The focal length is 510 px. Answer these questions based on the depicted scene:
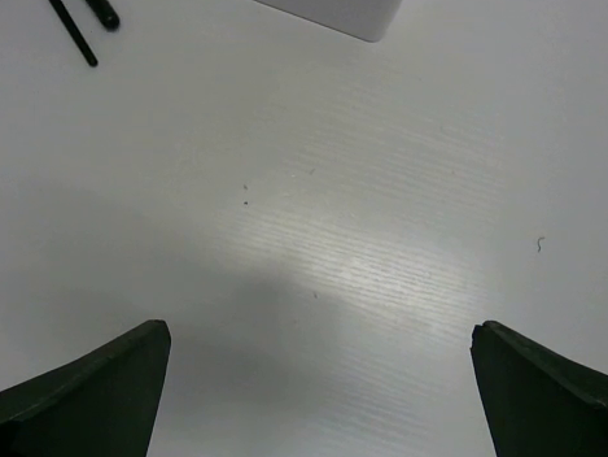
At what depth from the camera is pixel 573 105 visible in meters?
0.327

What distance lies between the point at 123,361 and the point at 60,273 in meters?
0.210

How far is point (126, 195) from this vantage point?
1.007 feet

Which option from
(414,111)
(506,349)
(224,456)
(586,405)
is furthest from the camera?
(414,111)

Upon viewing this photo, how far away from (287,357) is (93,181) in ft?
0.507

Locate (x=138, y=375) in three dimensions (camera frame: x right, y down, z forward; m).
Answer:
(-0.041, 0.036, 0.125)

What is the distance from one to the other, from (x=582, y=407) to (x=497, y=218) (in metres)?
0.250

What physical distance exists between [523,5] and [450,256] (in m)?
0.170

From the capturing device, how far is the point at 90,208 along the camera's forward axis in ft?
1.002

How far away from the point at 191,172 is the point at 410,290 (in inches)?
5.93

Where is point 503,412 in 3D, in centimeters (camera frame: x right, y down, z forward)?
(4.8, 4.4, 11.9)

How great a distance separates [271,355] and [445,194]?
14.6cm

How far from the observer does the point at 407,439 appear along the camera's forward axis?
0.994ft

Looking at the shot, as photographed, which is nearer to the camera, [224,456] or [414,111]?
[224,456]

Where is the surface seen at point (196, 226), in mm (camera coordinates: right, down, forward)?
(-64, -1, 308)

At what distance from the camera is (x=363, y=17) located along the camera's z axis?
0.296 meters

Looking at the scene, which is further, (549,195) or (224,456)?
(549,195)

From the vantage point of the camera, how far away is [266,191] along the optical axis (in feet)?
1.022

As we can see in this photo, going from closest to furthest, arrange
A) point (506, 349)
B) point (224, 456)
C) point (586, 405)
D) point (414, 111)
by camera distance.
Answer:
point (586, 405)
point (506, 349)
point (224, 456)
point (414, 111)

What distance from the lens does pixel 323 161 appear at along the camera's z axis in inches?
12.40

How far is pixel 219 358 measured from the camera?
30.2cm

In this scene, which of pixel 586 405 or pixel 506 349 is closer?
pixel 586 405

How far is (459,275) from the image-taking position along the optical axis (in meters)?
0.313
